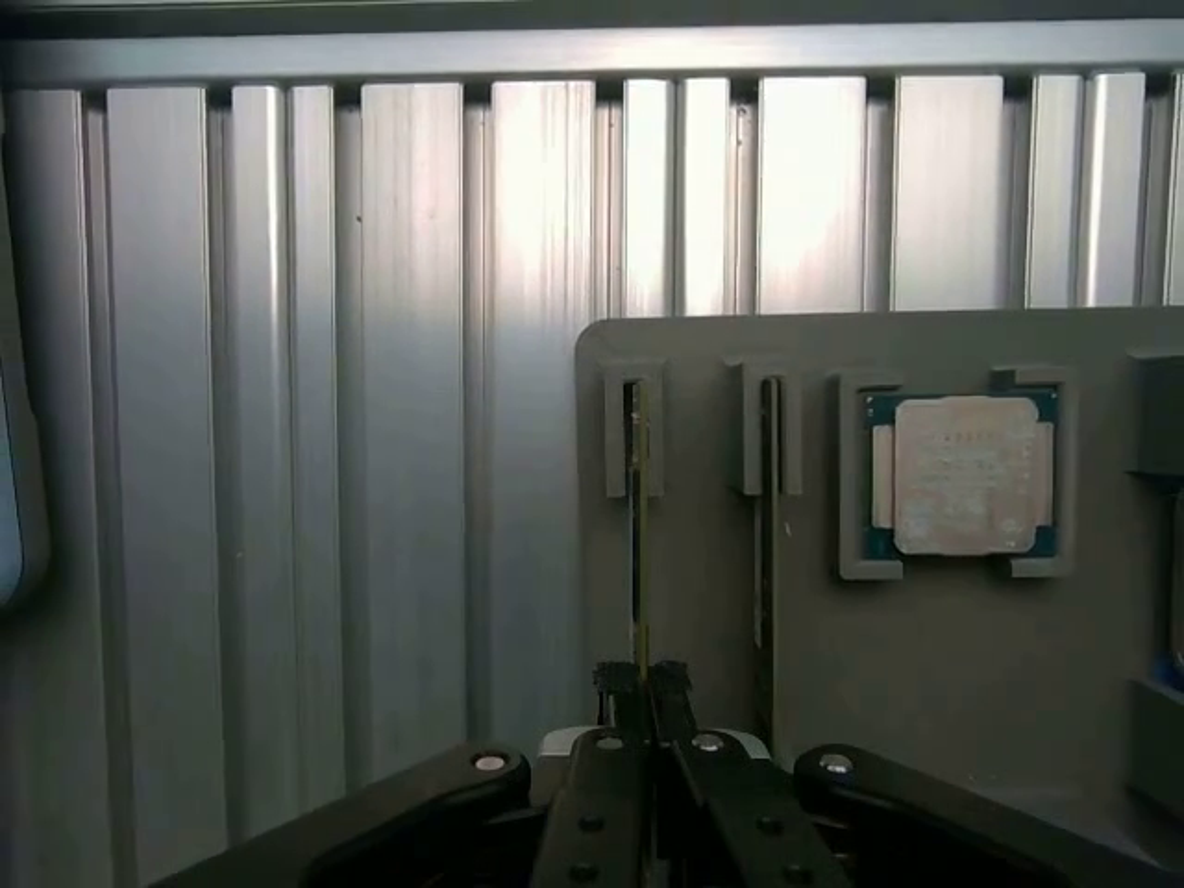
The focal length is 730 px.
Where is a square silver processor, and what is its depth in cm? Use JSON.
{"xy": [972, 457], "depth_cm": 19.7}
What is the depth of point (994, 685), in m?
0.213
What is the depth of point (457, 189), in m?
0.222
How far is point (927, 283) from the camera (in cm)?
21.5
